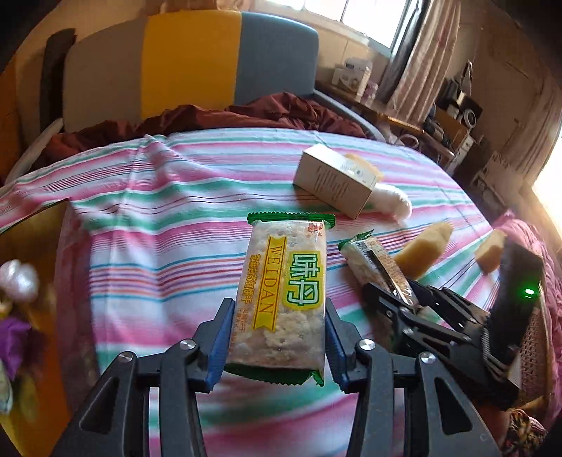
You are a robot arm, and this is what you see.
How much distance separates the camera from the point at (242, 238)? Use a full sentence.
Answer:
The distance between the lens and the point at (242, 238) is 20.2 cm.
Farther one, the point at (238, 177) or the point at (258, 240)? Use a full sentence.
Answer:
From the camera's viewpoint, the farther of the point at (238, 177) and the point at (258, 240) is the point at (238, 177).
Is the point at (329, 196) farther from the camera than the point at (351, 114), or is it the other way around? Use a full sentence.
Answer:
In this photo, of the point at (329, 196) and the point at (351, 114), the more distant one is the point at (351, 114).
